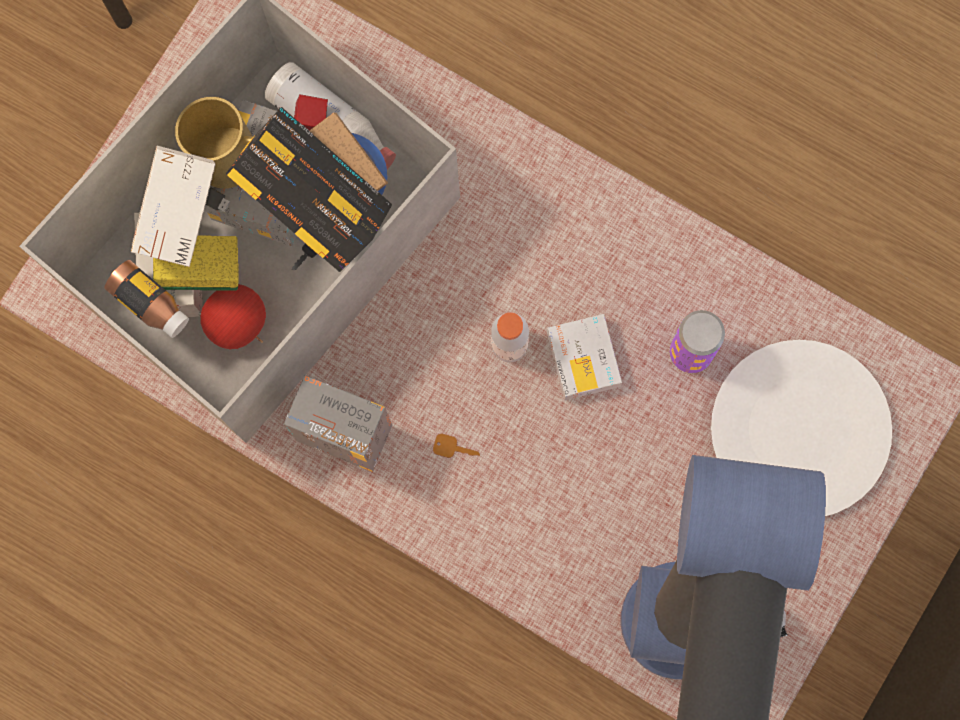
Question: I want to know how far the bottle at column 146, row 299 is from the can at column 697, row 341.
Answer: 2.1 ft.

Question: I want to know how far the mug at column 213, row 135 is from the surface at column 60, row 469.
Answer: 2.8 ft.

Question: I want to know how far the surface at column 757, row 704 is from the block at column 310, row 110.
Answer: 3.0 ft.

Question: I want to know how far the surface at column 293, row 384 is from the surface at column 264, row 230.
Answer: 0.6 ft.

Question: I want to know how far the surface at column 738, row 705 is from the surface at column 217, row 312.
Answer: 2.9 ft.

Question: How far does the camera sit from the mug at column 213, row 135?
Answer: 7.7 ft.

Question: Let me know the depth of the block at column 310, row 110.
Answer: 7.4 ft.

